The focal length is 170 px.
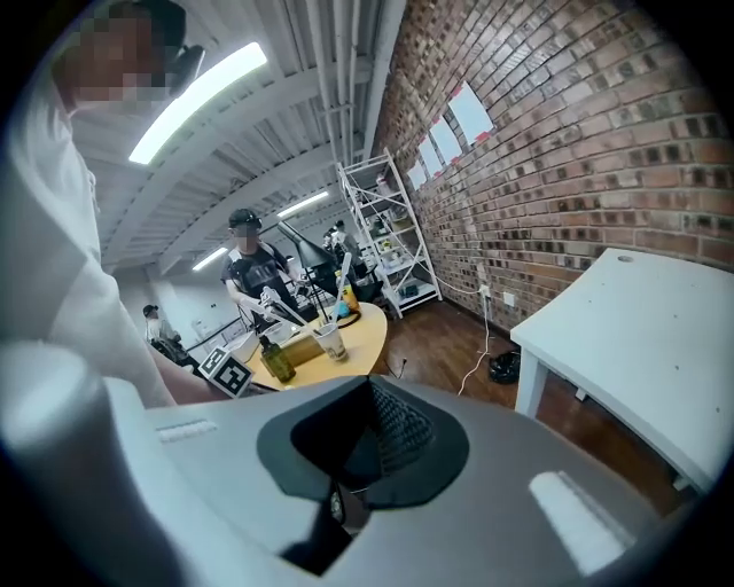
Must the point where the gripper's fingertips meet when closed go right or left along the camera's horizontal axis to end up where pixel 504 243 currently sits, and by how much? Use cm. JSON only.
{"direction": "right", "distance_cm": 81.4}

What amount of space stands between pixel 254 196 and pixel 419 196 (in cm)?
309.1

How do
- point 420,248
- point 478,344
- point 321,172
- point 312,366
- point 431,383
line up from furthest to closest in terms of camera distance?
point 321,172 > point 420,248 > point 478,344 > point 431,383 > point 312,366

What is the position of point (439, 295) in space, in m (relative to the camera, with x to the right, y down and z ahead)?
(0.922, 0.037, 2.157)

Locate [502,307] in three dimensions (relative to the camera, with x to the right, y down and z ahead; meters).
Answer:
(0.974, 0.113, 1.075)

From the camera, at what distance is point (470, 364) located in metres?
1.110

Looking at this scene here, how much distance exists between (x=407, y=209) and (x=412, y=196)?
6.33 inches

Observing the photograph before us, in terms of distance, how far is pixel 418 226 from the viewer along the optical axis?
1.940 m

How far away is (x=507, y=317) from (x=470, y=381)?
1.731 feet

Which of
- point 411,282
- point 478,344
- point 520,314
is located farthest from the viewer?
point 411,282

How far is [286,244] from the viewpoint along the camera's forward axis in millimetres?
4006

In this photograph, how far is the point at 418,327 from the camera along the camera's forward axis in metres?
1.846

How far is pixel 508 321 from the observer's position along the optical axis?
104.9 cm

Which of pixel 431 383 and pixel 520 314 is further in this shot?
pixel 431 383

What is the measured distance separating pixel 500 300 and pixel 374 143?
100.08 inches

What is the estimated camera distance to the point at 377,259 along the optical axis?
203.5cm

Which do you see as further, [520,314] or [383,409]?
[520,314]

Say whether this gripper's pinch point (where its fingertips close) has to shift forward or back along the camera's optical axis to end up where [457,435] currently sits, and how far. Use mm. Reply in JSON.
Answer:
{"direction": "back", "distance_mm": 59}

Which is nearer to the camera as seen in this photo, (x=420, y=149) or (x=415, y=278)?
(x=420, y=149)

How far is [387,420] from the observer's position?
83 mm

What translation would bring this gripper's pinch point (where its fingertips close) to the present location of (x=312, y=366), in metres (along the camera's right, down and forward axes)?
(-0.172, 0.182, 0.405)

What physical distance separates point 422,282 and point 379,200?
4.179 ft

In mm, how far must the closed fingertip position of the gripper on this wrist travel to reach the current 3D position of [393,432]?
42

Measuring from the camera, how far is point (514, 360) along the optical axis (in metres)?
0.852

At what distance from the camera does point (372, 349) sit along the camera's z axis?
482 millimetres

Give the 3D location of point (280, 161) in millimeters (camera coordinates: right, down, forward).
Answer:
(-1587, -2362, 2474)

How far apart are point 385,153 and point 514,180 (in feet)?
5.443
